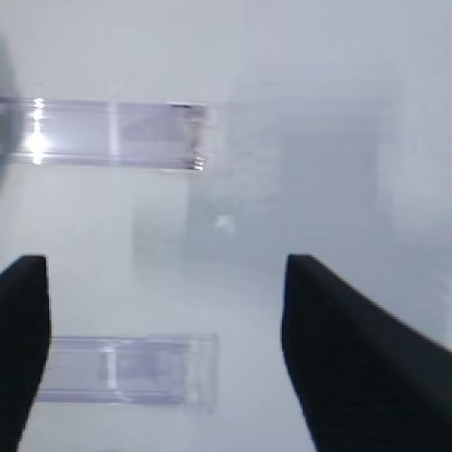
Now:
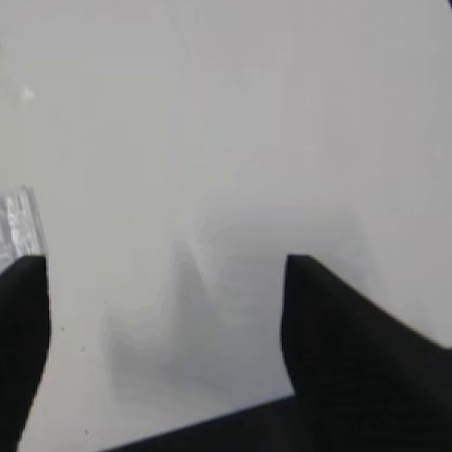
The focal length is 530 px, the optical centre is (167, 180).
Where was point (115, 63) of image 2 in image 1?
[343, 232]
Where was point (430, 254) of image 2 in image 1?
out of view
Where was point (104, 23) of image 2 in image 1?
[346, 181]
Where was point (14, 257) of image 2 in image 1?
[185, 401]
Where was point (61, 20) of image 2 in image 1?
[302, 163]
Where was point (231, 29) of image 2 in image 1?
out of view
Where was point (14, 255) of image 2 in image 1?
[186, 399]
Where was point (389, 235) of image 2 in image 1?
out of view
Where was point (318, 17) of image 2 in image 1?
out of view
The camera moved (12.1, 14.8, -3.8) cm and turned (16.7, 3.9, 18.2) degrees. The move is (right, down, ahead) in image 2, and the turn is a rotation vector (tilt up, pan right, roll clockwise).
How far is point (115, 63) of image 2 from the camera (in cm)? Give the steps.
In image 1: (343, 232)
Lens distortion: small
Without the rotation = (343, 232) rotated by (-16.7, -3.9, -18.2) degrees = (346, 335)
Shift in y = 335 - 63 = 272 px
Pixels from centre = 335 - 180 = 155 px
Depth = (focal length * move down - pixels from centre * move ahead) / shift = (530 * 14.8 - 155 * (-3.8)) / 272 = (7844 - (-589)) / 272 = 8433 / 272 = 31.0 cm
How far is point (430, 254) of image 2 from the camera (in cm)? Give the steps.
In image 1: out of view, so can't triangulate
Depth by eye: about 28.6 cm
